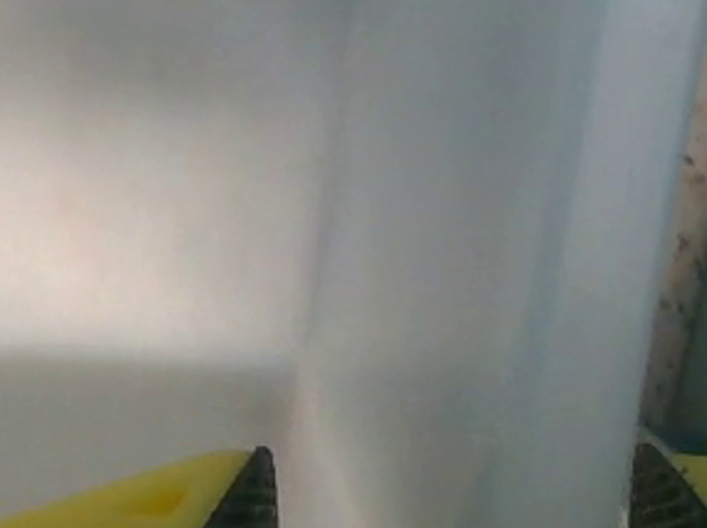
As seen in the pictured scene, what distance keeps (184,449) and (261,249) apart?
32 mm

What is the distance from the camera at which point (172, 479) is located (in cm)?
8.5

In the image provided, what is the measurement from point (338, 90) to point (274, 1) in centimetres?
1.6

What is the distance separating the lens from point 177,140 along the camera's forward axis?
136 millimetres

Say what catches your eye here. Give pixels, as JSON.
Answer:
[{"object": "white wall", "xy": [494, 174]}]

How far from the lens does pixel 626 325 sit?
0.078 meters

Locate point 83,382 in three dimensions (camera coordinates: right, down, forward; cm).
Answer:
(-3.8, 1.6, 14.3)

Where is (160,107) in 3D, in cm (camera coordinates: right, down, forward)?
(-2.7, -2.2, 13.5)

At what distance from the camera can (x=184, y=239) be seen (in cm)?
14.0

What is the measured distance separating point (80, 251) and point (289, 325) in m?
0.031

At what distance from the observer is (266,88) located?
0.449 ft

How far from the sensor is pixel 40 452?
0.144 metres

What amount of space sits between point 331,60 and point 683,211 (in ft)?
0.203

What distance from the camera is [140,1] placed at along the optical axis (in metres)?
0.131

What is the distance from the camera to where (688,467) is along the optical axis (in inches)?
3.26
